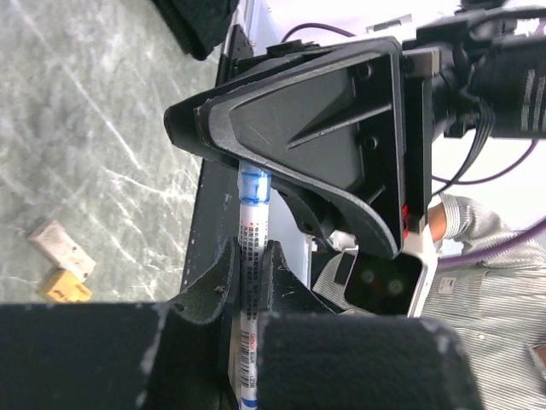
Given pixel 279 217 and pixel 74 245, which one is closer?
pixel 74 245

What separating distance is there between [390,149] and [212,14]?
397mm

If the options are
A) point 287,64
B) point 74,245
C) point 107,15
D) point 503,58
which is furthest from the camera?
point 107,15

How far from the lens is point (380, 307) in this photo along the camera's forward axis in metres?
0.196

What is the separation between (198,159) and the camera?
0.459 m

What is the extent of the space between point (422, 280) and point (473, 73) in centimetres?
11.9

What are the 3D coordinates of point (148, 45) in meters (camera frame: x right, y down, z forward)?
(-0.140, -0.184, 0.378)

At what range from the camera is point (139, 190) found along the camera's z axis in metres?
0.353

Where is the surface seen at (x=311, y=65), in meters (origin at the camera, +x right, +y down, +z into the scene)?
(0.014, -0.049, 0.116)

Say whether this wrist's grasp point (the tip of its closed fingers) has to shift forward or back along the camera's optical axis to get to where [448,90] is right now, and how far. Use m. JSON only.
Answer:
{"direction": "forward", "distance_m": 0.037}

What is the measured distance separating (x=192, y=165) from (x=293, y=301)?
15.33 inches

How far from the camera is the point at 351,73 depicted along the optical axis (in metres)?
0.133

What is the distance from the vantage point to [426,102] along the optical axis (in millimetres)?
143

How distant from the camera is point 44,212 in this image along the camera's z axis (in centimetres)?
25.8

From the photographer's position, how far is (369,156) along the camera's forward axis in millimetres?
149

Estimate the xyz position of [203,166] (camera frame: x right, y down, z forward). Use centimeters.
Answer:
(-9.6, -5.7, 47.2)

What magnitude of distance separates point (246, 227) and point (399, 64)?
0.295ft

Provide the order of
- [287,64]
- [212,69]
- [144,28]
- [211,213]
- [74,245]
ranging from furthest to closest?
[212,69] → [211,213] → [144,28] → [74,245] → [287,64]

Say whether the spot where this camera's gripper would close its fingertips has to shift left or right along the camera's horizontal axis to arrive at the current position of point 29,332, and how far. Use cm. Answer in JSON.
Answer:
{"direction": "left", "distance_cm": 1.8}

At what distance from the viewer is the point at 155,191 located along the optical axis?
1.236 feet

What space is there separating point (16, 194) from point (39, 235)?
3.4 centimetres

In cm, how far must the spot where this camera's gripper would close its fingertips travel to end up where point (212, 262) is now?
33.8

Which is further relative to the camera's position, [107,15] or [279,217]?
[279,217]

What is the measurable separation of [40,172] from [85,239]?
0.220 ft

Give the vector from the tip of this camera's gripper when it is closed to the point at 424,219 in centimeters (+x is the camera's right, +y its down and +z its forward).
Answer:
(8.4, -1.1, 2.0)

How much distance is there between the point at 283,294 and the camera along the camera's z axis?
85 millimetres
